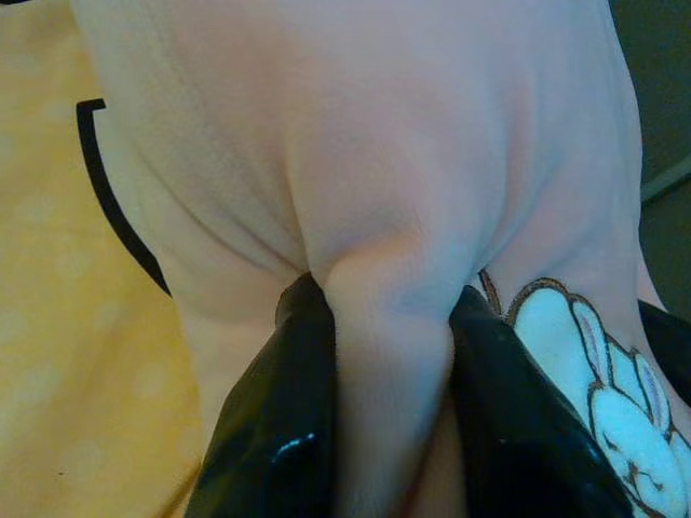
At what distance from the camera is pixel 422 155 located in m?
0.072

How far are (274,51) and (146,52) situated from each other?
0.086 feet

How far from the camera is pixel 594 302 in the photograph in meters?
0.126

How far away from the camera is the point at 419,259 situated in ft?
0.223

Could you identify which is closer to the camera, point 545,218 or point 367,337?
point 367,337

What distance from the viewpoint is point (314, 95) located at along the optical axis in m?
0.072

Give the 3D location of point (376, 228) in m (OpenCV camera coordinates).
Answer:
(0.004, -0.005, 0.069)

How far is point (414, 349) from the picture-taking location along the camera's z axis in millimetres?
66

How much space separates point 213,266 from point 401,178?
0.059 m

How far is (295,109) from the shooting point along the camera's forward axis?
72 millimetres

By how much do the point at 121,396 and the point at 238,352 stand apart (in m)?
0.050

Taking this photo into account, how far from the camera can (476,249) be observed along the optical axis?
3.20 inches

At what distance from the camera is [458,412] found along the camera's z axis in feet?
0.221

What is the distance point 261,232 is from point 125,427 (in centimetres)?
8.9

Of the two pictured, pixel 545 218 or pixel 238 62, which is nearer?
pixel 238 62

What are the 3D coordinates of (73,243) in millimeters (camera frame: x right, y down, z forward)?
(-97, -7, 152)

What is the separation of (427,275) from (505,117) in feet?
0.136

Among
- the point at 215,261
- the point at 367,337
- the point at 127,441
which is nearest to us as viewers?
the point at 367,337

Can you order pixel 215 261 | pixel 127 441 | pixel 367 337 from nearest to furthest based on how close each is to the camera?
pixel 367 337 < pixel 215 261 < pixel 127 441

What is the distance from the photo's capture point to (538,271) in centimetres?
11.3

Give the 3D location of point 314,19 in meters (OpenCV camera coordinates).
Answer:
(-0.006, -0.040, 0.070)

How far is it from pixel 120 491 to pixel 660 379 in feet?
0.545

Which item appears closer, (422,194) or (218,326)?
(422,194)
